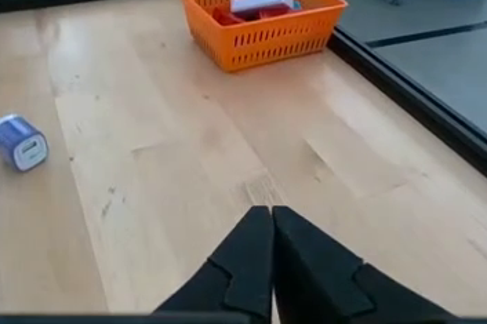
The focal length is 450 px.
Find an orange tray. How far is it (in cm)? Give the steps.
Location: (253, 43)
Endpoints: (191, 31), (345, 7)
Size in pixels = √((345 − 191)² + (31 − 7)²) = 156 px
Actual size ≈ 16.4 cm
Depth = focal length × actual size ÷ size in pixels = 450 × 16.4 ÷ 156 = 47.3 cm
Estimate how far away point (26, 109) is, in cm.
40.0
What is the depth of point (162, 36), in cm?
51.9
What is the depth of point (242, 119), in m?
0.402
